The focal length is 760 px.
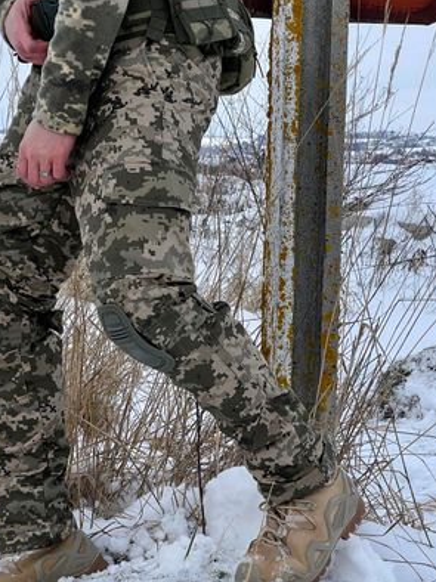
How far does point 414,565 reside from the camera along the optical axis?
5.27 feet

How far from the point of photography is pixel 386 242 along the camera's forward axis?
2.46m

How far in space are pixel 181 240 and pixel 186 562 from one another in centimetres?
66

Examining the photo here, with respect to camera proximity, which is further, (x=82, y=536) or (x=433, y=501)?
(x=433, y=501)

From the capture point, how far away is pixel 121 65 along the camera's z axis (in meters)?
1.28

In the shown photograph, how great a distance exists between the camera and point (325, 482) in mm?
1480

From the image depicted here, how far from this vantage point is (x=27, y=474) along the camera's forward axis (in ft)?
4.83

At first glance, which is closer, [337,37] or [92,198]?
[92,198]

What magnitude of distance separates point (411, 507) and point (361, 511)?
0.59 m

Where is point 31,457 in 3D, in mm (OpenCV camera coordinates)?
(-361, 322, 1483)

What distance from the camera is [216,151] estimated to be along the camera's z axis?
8.35 feet

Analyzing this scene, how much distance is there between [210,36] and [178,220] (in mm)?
330

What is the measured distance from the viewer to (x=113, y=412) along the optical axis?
6.85ft

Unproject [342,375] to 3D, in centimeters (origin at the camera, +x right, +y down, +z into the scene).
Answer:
(37, 25, 227)

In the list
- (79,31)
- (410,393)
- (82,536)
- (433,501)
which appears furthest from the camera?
(410,393)

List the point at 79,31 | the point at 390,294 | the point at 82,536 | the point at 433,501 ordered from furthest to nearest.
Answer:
the point at 390,294 > the point at 433,501 > the point at 82,536 > the point at 79,31

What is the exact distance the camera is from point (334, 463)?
60.6 inches

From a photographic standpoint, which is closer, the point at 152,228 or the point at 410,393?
the point at 152,228

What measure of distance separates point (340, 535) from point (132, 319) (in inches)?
24.5

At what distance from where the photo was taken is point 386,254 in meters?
2.21

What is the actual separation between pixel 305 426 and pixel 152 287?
1.37ft

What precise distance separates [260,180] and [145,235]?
46.2 inches

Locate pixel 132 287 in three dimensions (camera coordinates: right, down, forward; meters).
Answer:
(-0.14, -0.01, 1.23)
